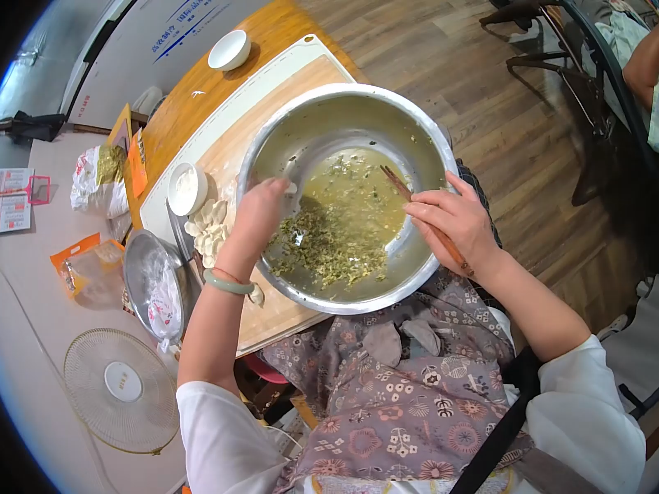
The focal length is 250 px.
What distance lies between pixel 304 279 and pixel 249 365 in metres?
0.732

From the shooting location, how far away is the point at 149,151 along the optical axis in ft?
2.258

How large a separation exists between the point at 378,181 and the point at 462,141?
2.139 feet

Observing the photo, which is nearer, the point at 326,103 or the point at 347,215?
the point at 326,103

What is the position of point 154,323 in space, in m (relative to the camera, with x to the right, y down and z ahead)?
(-0.487, 0.208, 0.551)

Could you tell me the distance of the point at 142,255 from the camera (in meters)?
0.635

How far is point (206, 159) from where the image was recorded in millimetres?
560

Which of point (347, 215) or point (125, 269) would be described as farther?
point (125, 269)

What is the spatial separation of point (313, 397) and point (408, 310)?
0.946ft

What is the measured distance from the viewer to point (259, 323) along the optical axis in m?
0.558

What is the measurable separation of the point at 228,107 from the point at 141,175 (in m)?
0.457

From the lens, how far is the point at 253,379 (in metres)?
0.879

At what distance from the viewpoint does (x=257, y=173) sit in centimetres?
41.6

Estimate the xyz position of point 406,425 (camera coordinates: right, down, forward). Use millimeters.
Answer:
(62, 155, 172)

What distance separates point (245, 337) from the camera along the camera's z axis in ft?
1.922

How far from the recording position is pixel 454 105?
0.831 m

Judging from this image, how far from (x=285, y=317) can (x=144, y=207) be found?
0.645 m

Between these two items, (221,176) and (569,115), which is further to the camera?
(569,115)

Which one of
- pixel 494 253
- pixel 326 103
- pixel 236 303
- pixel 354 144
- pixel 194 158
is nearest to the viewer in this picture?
pixel 494 253

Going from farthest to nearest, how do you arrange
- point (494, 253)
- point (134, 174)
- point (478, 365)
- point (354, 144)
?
point (134, 174) → point (354, 144) → point (494, 253) → point (478, 365)

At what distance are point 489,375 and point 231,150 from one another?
637 mm

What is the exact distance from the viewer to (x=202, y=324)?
26.8 cm

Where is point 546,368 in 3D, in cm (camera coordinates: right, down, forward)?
(25.4, 15.1, 19.3)
